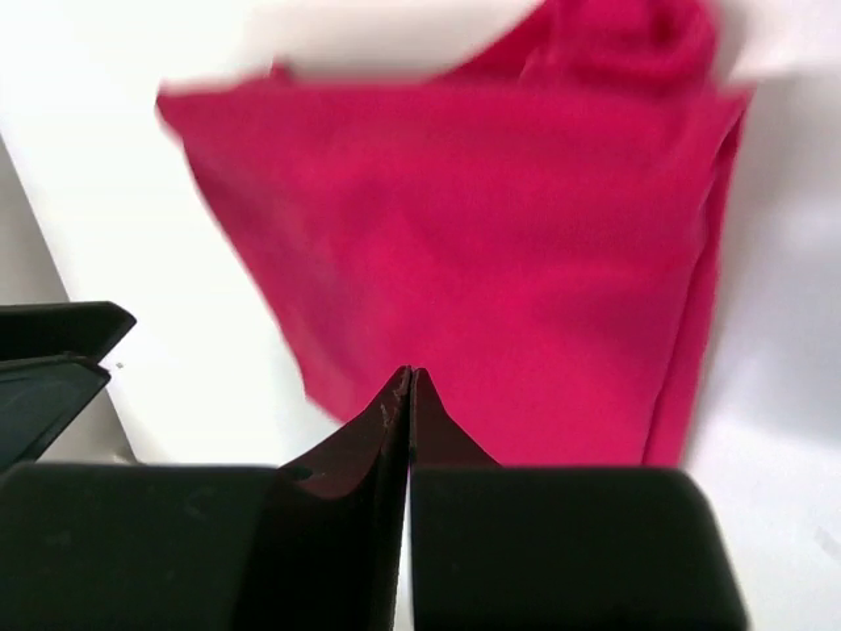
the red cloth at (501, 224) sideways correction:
Right 29 mm.
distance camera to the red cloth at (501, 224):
179 mm.
